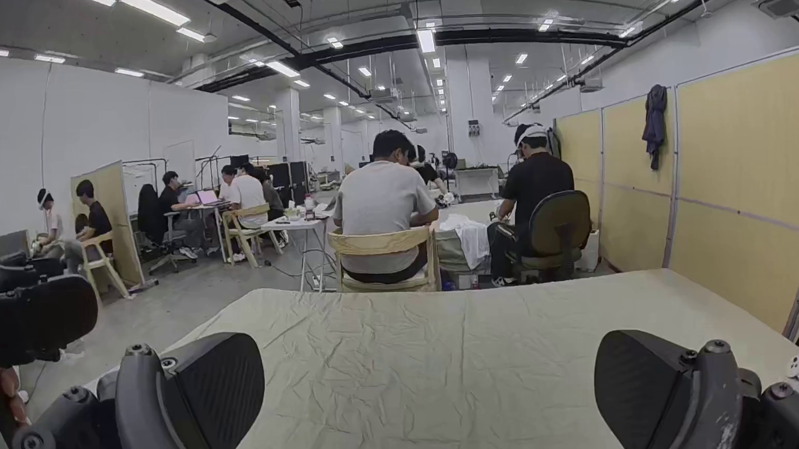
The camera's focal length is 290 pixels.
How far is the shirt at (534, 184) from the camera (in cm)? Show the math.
True size ≈ 38.8 cm
Endpoints: (514, 201), (563, 161)
Size in the image = sqrt((563 - 514)^2 + (201 - 161)^2) = 63 px
Distance = focal length * true size / size in the image = 290 * 38.8 / 63 = 178.6 cm
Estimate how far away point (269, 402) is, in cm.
54.1
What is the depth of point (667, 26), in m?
4.618
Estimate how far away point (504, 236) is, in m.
1.905
